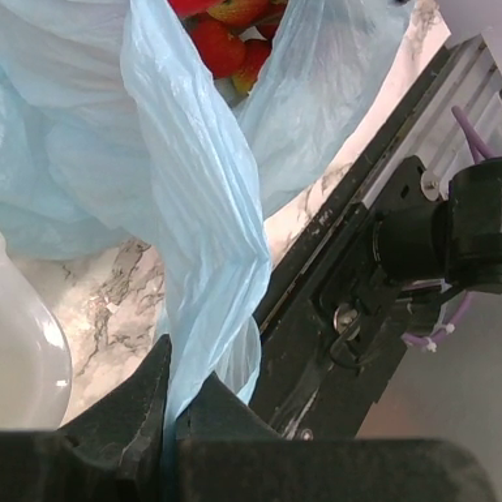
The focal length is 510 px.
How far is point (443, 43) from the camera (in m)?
0.547
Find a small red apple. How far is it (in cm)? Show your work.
Pixel: (257, 50)
Edges: (236, 88), (261, 40)
Size in pixels = sqrt((261 - 236)^2 + (88 - 40)^2) = 54 px
True size: about 3.4 cm
Depth = focal length * true size / size in pixels = 510 * 3.4 / 54 = 32.1 cm
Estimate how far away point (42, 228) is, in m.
0.267
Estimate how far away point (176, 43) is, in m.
0.114
